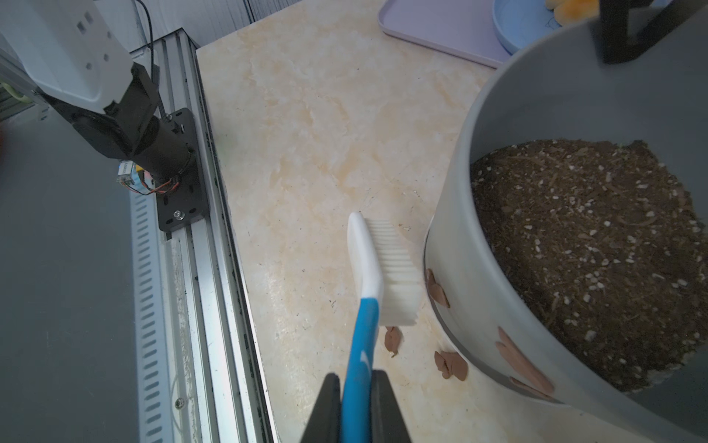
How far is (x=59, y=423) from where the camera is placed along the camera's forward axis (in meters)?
0.289

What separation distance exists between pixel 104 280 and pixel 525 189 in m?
0.504

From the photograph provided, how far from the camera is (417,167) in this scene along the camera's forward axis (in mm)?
316

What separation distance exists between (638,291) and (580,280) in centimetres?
3.1

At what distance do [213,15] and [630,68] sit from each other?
2.061 feet

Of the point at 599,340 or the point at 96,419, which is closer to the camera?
the point at 599,340

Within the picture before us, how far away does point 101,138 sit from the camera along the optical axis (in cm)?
26.6

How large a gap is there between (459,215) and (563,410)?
0.228 m

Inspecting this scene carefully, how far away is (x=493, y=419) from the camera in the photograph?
0.223 metres

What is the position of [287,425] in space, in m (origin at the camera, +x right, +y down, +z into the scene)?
(-0.064, 0.180, 0.250)

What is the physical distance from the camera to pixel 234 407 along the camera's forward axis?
0.859ft

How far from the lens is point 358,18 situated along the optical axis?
0.425m

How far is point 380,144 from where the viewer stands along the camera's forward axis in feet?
1.107

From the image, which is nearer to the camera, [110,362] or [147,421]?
[147,421]

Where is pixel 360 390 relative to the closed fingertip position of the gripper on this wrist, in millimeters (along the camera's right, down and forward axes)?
(2, -7, -21)

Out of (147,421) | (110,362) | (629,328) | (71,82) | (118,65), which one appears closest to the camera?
(629,328)

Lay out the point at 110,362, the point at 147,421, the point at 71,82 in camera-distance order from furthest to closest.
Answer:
1. the point at 110,362
2. the point at 147,421
3. the point at 71,82

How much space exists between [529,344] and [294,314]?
0.235 meters

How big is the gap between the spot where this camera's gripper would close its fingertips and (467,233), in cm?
7.3

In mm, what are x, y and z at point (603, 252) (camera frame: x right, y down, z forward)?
(168, 11, 164)

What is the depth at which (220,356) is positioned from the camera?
0.283 metres

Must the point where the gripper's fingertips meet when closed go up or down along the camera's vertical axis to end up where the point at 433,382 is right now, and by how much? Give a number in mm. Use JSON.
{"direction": "down", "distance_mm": 84}

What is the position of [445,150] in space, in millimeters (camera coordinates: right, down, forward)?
(121, -98, 316)

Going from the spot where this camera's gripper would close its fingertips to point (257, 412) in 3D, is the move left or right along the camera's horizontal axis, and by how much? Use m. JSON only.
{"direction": "left", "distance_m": 0.099}

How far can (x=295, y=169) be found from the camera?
1.147 ft

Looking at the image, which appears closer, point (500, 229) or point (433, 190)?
point (500, 229)

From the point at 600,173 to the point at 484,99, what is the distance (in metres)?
0.121
